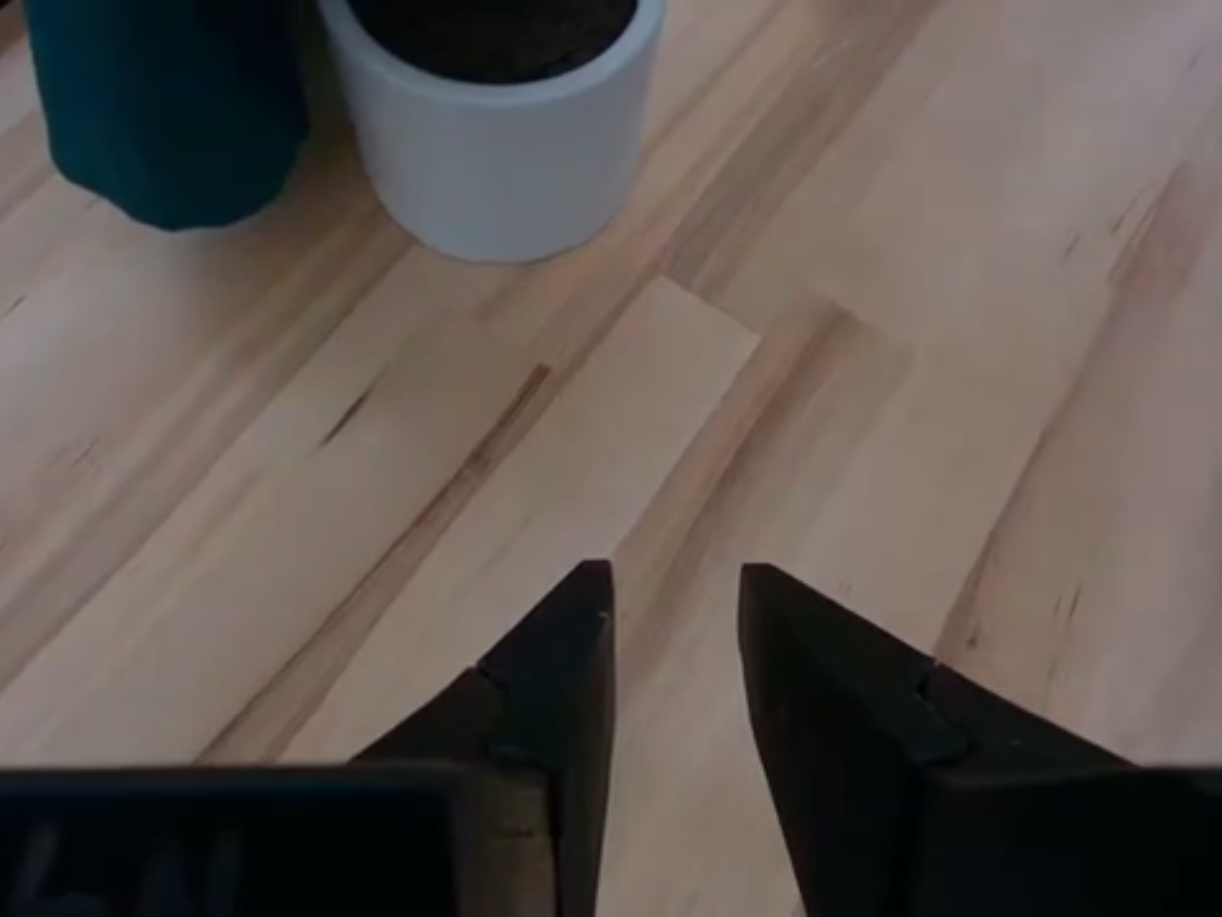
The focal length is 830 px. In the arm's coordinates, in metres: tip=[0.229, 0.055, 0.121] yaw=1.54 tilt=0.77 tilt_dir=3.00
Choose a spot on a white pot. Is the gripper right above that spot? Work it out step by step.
White pot: at (500, 161)
Spot straight below the gripper: (595, 726)
Gap right in the picture ≈ -0.032 m
Gap up in the picture ≈ 0.142 m
Picture right, in the arm's axes = (cos(yaw), sin(yaw)) = (cos(1.54), sin(1.54)) = (0.031, 1.000)
Picture up, in the arm's axes = (-sin(yaw), cos(yaw)) = (-1.000, 0.031)
Move = gap right × picture right + gap up × picture up = -0.032 × (0.031, 1.000) + 0.142 × (-1.000, 0.031) = (-0.143, -0.028) m
Target = tip + move = (0.229, 0.055) + (-0.143, -0.028) = (0.086, 0.027) m
Distance to move = √((-0.143)² + (-0.028)²) = 0.146 m
Lined up (within 0.02 m)? 0.146 ≥ 0.02, so no
